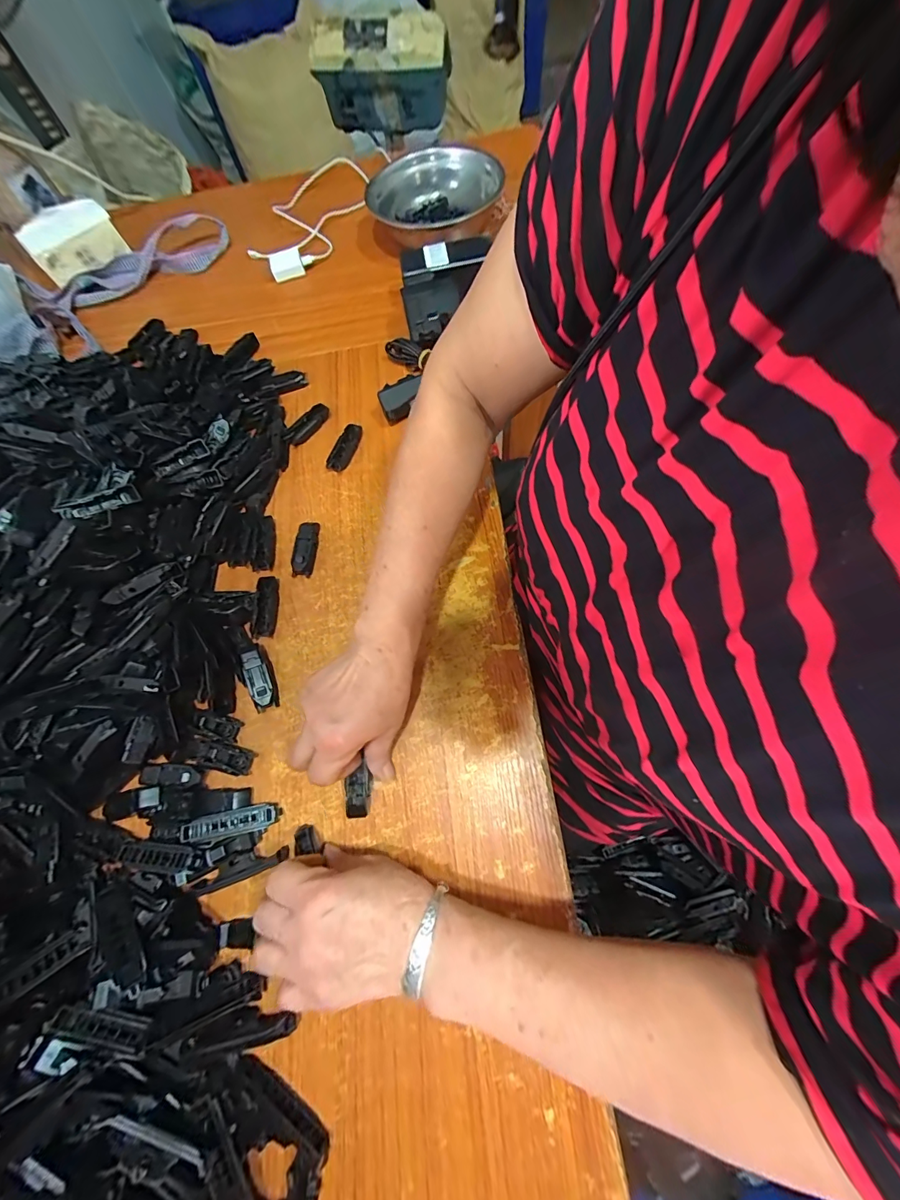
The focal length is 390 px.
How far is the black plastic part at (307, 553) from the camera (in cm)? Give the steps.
Endpoints: (310, 522), (299, 577)
Actual size ≈ 6.3 cm
Apparent size = √((310 - 299)² + (577 - 522)²) = 56 px
Distance = focal length · actual size / apparent size = 390 · 6.3 / 56 = 43.9 cm
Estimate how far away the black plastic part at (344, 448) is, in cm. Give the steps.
Endpoints: (357, 424), (332, 472)
Actual size ≈ 6.6 cm
Apparent size = √((357 - 332)² + (472 - 424)²) = 54 px
Distance = focal length · actual size / apparent size = 390 · 6.6 / 54 = 47.7 cm
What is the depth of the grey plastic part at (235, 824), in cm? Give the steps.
Endpoints: (179, 835), (281, 814)
Actual size ≈ 9.1 cm
Apparent size = √((281 - 179)² + (835 - 814)²) = 104 px
Distance = focal length · actual size / apparent size = 390 · 9.1 / 104 = 34.1 cm
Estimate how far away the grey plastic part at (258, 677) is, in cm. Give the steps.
Endpoints: (250, 643), (266, 710)
Actual size ≈ 6.9 cm
Apparent size = √((266 - 250)² + (710 - 643)²) = 69 px
Distance = focal length · actual size / apparent size = 390 · 6.9 / 69 = 39.0 cm
